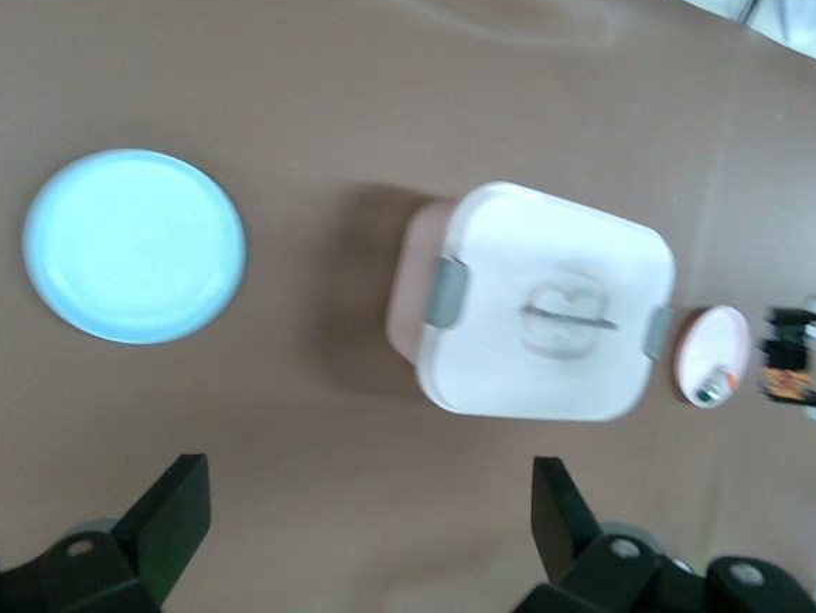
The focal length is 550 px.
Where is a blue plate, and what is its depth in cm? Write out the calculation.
Position in the image: (135, 241)
Opposite edges: (104, 338), (164, 155)
Size in the image = sqrt((164 - 104)^2 + (338 - 155)^2) = 193 px
Real size: about 18.5 cm
Depth = focal length * real size / size in the image = 550 * 18.5 / 193 = 52.7 cm
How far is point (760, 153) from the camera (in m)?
0.95
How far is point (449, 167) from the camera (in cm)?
67.7
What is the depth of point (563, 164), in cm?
75.6
